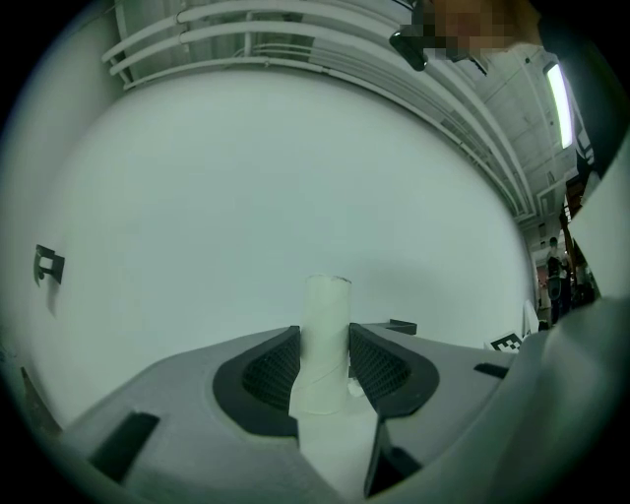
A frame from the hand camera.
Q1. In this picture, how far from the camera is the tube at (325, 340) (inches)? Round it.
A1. The depth is 4 in.

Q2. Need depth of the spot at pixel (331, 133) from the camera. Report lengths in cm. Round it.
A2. About 49 cm from the camera.

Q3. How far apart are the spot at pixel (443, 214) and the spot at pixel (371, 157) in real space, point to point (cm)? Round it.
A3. The distance is about 42 cm.

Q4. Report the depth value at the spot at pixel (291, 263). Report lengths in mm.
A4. 319 mm from the camera.

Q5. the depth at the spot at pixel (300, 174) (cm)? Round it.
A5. That's 39 cm.

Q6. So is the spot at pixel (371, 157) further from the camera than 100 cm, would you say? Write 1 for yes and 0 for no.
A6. 0

